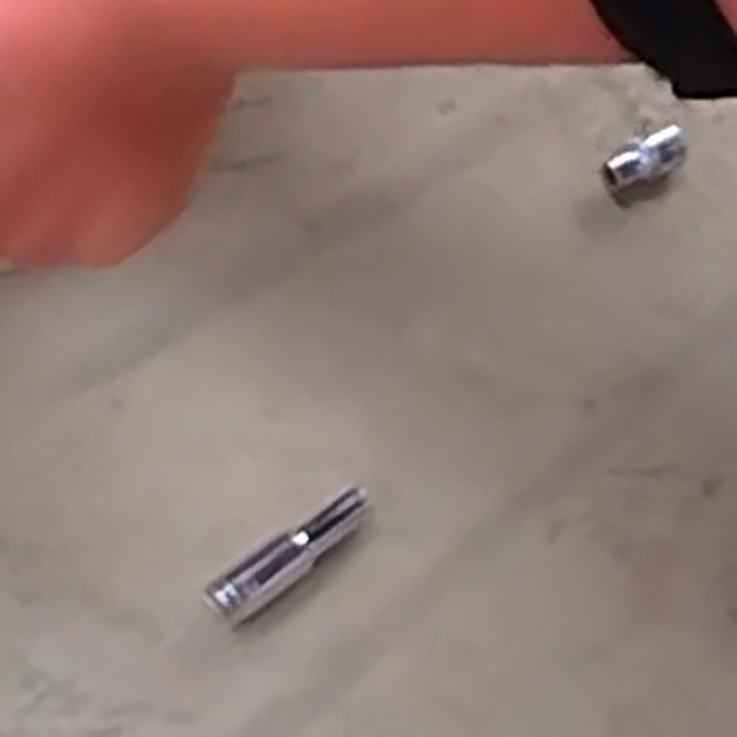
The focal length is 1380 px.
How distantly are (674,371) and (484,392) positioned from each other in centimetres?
8.6

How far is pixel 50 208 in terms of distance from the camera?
12.77 inches

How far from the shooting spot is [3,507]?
57.3 cm

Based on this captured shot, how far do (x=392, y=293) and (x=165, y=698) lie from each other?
22.4 cm

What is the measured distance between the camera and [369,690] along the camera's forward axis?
56.4 centimetres

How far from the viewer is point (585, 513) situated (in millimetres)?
606

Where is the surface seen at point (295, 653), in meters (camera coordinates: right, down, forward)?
(-0.030, 0.119, 0.571)

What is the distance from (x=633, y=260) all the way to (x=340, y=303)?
140 millimetres

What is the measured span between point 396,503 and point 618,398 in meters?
0.114

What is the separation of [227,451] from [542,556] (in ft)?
0.478

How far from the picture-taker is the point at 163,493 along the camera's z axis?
594 millimetres

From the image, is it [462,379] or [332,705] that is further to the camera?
[462,379]

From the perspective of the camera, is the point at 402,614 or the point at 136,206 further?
the point at 402,614

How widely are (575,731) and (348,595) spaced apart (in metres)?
0.108

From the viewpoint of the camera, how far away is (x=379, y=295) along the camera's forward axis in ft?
2.178

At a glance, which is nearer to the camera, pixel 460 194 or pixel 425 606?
pixel 425 606

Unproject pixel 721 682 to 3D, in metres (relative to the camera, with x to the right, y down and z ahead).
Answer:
(0.145, 0.130, 0.573)

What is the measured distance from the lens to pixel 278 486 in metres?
0.609

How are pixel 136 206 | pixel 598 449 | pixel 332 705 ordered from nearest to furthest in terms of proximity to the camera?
pixel 136 206 < pixel 332 705 < pixel 598 449

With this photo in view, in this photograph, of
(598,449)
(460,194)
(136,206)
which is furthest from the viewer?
(460,194)

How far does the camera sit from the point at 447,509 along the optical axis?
607mm

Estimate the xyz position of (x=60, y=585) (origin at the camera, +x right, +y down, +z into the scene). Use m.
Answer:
(-0.126, 0.089, 0.556)

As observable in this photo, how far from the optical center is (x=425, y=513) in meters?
0.606
